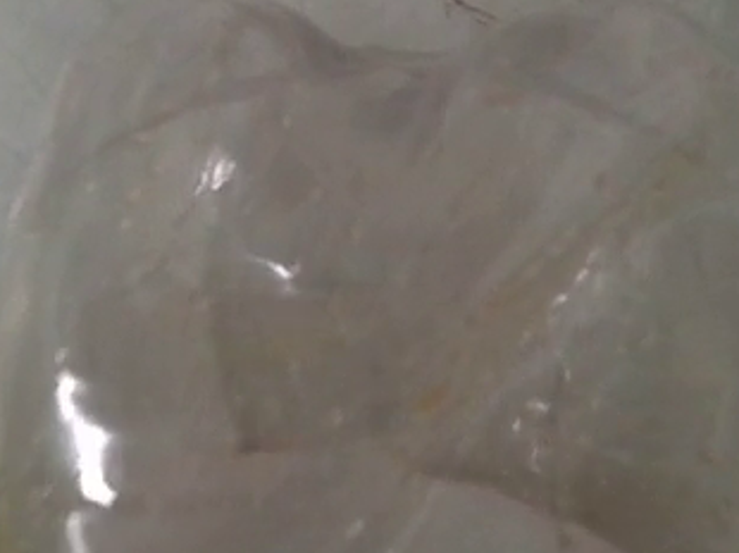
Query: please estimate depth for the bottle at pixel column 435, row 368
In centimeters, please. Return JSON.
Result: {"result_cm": 9.7}
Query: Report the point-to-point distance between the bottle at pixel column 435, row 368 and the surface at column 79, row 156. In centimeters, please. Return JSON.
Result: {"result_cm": 4.4}
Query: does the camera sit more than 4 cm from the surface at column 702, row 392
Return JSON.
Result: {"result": true}
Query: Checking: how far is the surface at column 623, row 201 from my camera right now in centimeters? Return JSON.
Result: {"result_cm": 9.7}
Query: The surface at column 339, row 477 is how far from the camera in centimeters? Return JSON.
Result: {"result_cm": 9.7}
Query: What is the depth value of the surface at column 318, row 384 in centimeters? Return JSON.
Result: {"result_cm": 9.8}
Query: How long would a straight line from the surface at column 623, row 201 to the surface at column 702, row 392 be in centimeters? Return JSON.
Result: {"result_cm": 2.1}
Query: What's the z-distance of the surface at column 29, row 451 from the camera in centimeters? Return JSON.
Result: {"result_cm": 10.3}
